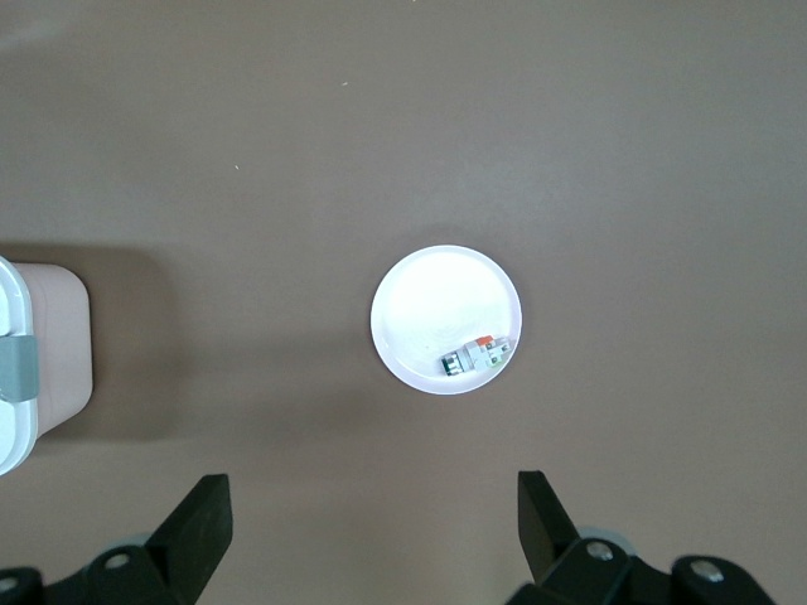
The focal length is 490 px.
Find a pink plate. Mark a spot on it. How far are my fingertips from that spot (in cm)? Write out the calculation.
Where the fingertips would meet: at (374, 482), depth ≈ 16.4 cm
Pink plate: at (429, 296), depth ≈ 60.6 cm
Ahead = object depth − fingertip depth = 60.6 − 16.4 = 44.2 cm
Right of the fingertips ≈ 3.9 cm
Down from the fingertips ≈ -6.9 cm
Distance = √(ahead² + right² + down²) = √(44.2² + 3.9² + (-6.9)²) = 44.9 cm
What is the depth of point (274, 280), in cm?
61.4
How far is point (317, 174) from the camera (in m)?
0.60
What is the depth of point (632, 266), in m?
0.60
